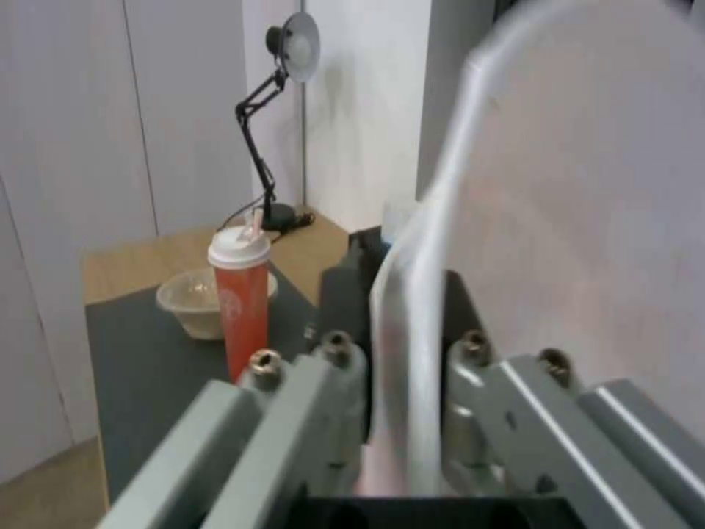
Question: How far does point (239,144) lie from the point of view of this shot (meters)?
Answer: about 1.484m

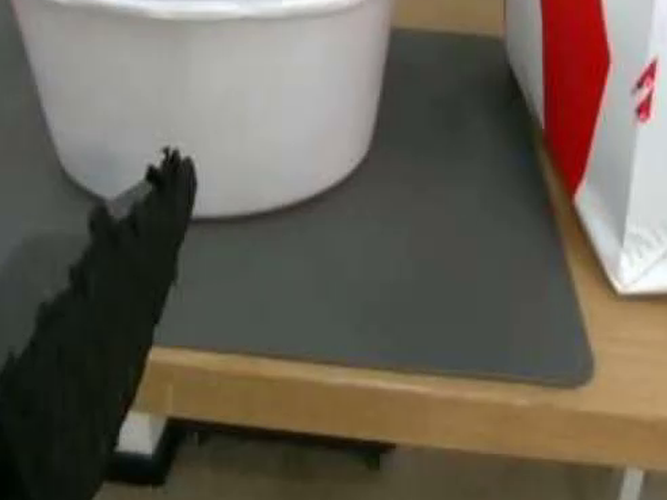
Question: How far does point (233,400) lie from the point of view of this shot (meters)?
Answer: about 0.293m

